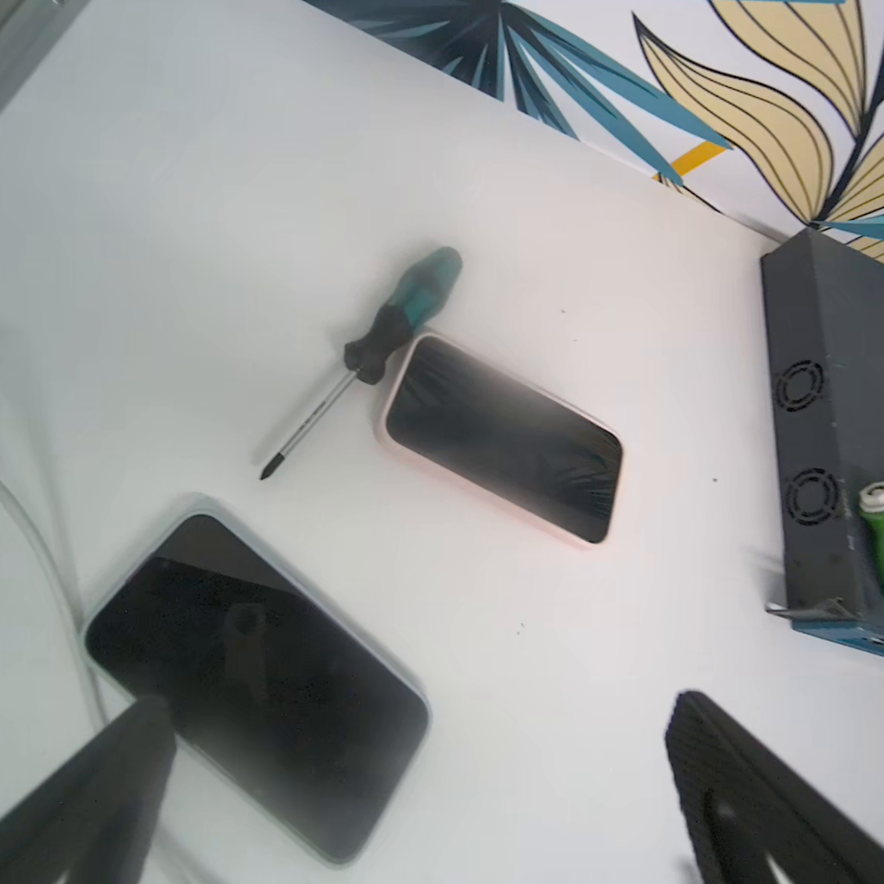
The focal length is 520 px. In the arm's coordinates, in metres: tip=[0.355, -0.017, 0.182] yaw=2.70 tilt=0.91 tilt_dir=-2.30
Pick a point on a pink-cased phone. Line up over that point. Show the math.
Pink-cased phone: at (432, 467)
Where the gripper would land: (300, 676)
Offset right in the image ≈ 0.064 m
Offset up in the image ≈ 0.098 m
Image right, in the arm's axes = (cos(yaw), sin(yaw)) = (cos(2.70), sin(2.70)) = (-0.904, 0.427)
Image up, in the arm's axes = (-sin(yaw), cos(yaw)) = (-0.427, -0.904)
Move = offset right · image right + offset up · image up = 0.064 · (-0.904, 0.427) + 0.098 · (-0.427, -0.904) = (-0.100, -0.061) m
Target = tip + move = (0.355, -0.017) + (-0.100, -0.061) = (0.255, -0.078) m
Length of the move = √((-0.100)² + (-0.061)²) = 0.117 m
Lined up to begin with (within 0.02 m)? 0.117 ≥ 0.02, so no
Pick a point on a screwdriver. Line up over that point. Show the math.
Screwdriver: at (422, 291)
Where the gripper would land: (300, 676)
Offset right in the image ≈ 0.050 m
Offset up in the image ≈ 0.187 m
Image right, in the arm's axes = (cos(yaw), sin(yaw)) = (cos(2.70), sin(2.70)) = (-0.904, 0.427)
Image up, in the arm's axes = (-sin(yaw), cos(yaw)) = (-0.427, -0.904)
Move = offset right · image right + offset up · image up = 0.050 · (-0.904, 0.427) + 0.187 · (-0.427, -0.904) = (-0.125, -0.148) m
Target = tip + move = (0.355, -0.017) + (-0.125, -0.148) = (0.230, -0.165) m
Length of the move = √((-0.125)² + (-0.148)²) = 0.194 m
Lined up to begin with (within 0.02 m)? 0.194 ≥ 0.02, so no
